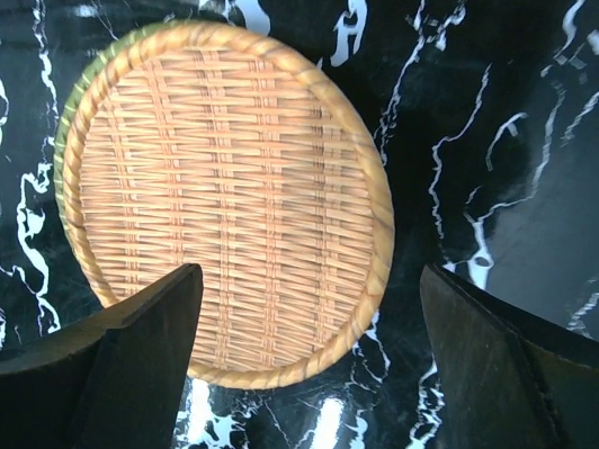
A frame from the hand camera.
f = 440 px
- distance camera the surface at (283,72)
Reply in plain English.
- The surface at (283,72) is at a depth of 181 millimetres.
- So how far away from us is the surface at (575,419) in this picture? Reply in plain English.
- In this image, the depth of the surface at (575,419) is roughly 60 millimetres.
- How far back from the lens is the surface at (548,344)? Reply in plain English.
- The surface at (548,344) sits 78 millimetres from the camera.
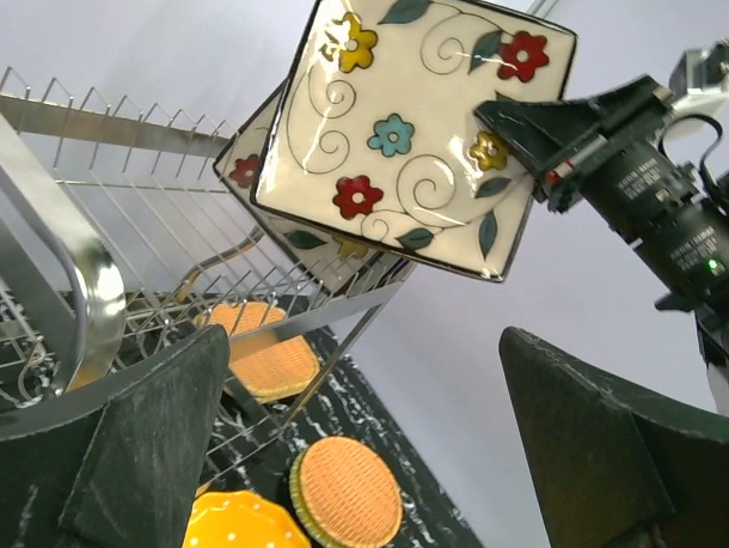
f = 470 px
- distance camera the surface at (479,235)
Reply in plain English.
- The surface at (479,235) is at a depth of 358 millimetres.
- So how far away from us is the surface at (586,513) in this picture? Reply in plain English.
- In this image, the depth of the surface at (586,513) is roughly 91 millimetres.
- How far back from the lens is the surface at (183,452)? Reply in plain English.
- The surface at (183,452) sits 111 millimetres from the camera.
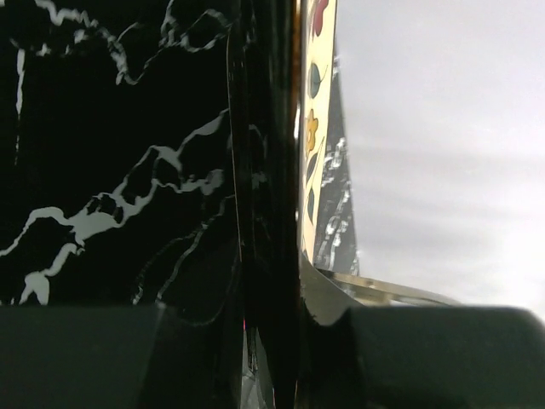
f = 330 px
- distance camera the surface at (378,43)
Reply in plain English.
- The surface at (378,43) is at a depth of 327 millimetres.
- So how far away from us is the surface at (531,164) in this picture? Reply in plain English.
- In this image, the depth of the surface at (531,164) is roughly 344 millimetres.
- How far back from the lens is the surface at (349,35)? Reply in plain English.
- The surface at (349,35) sits 334 millimetres from the camera.
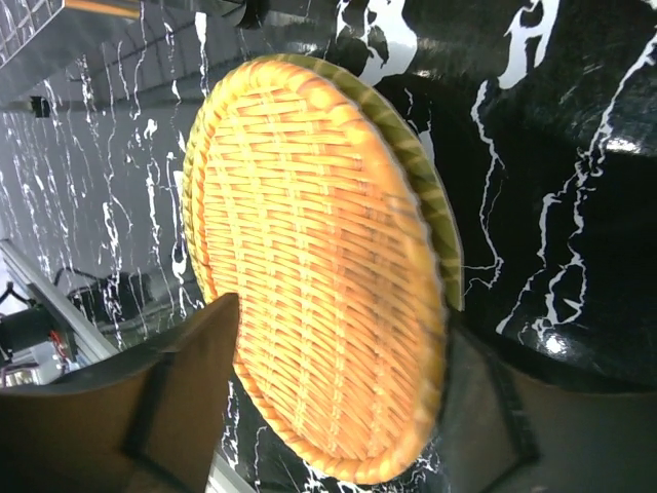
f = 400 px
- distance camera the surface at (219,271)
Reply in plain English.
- The surface at (219,271) is at a depth of 216 millimetres.
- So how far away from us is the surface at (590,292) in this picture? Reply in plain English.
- In this image, the depth of the surface at (590,292) is roughly 131 millimetres.
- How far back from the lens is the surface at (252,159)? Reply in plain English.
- The surface at (252,159) sits 173 millimetres from the camera.
